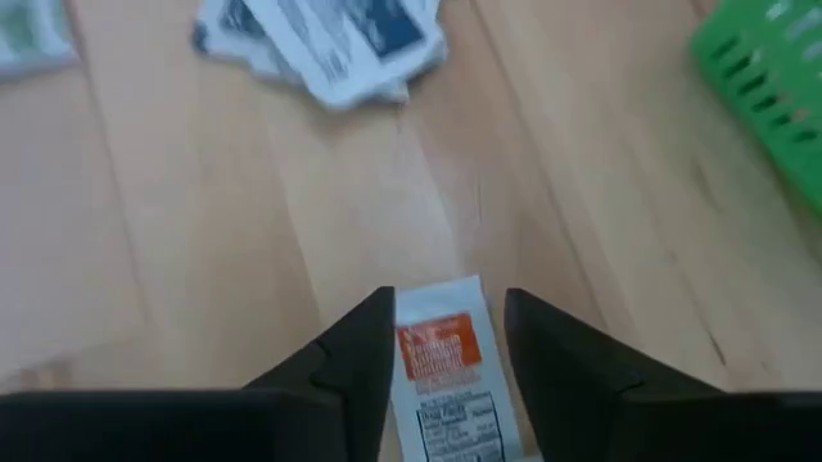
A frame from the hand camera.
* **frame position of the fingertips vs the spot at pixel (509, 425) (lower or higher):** higher
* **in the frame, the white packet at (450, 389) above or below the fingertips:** below
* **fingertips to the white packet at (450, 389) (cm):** 2.7
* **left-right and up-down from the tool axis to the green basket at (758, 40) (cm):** 8.9 to the right, 6.5 up
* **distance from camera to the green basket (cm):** 11.9
